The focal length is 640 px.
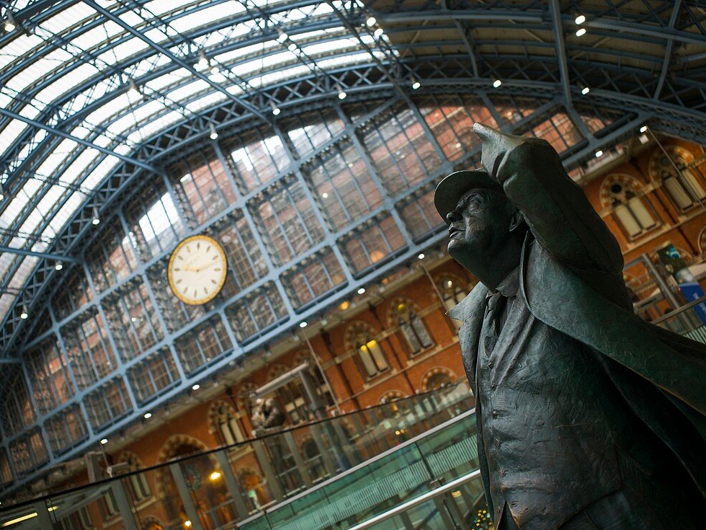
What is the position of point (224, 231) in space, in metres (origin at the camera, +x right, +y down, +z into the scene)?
(-5.00, -1.29, 24.76)

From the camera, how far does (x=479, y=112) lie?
2164 cm

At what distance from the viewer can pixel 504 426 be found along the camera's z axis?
233 centimetres

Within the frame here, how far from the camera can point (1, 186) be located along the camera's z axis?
22030mm

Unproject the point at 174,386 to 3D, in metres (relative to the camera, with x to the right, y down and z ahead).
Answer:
(-6.83, 4.63, 24.35)

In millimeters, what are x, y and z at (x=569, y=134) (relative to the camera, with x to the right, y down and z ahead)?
(6853, -4131, 20474)

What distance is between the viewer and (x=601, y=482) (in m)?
2.09

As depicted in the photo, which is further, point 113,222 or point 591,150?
point 113,222

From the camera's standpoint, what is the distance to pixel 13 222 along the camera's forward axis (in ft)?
81.2

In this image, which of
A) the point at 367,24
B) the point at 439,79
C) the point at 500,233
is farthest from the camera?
the point at 439,79

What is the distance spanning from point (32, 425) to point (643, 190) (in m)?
26.2

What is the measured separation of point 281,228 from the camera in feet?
77.9

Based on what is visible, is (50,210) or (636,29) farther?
(50,210)

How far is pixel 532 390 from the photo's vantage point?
89.8 inches

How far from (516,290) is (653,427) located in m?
0.68

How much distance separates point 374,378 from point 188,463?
18881 mm

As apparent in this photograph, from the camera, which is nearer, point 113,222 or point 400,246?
point 400,246

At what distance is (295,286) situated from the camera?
23.2 m

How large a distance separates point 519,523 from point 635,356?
71 centimetres

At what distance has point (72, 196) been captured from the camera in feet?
85.7

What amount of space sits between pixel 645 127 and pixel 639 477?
19.4 metres

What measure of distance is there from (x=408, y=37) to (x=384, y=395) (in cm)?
1252

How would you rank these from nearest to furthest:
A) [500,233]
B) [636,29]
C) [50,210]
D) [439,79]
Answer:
[500,233] < [636,29] < [439,79] < [50,210]
